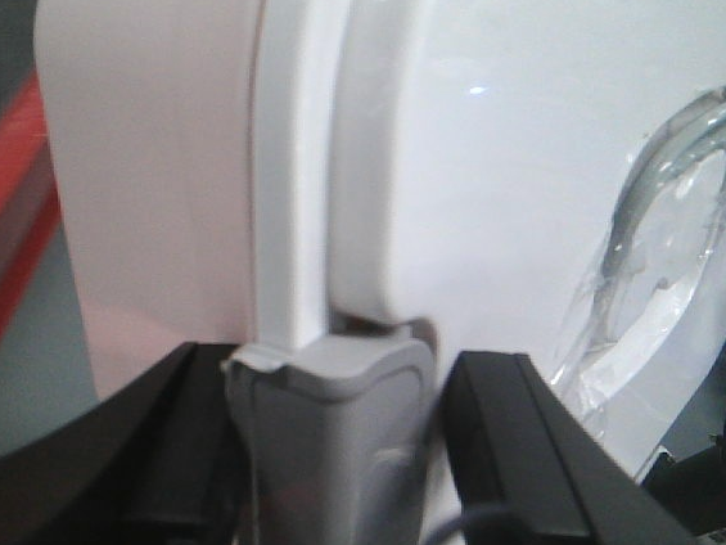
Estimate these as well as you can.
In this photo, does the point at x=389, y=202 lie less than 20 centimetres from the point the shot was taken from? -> Yep.
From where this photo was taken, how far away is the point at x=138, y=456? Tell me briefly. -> 8.1 centimetres.
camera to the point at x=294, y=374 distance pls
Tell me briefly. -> Close to 8.6 centimetres.
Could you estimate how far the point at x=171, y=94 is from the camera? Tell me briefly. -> Roughly 8.4 centimetres.
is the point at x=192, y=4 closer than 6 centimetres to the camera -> Nope.
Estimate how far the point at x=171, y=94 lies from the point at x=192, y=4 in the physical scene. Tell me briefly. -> Roughly 1.2 centimetres in a straight line.
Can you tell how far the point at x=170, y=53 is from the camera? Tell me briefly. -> Roughly 8.1 centimetres.
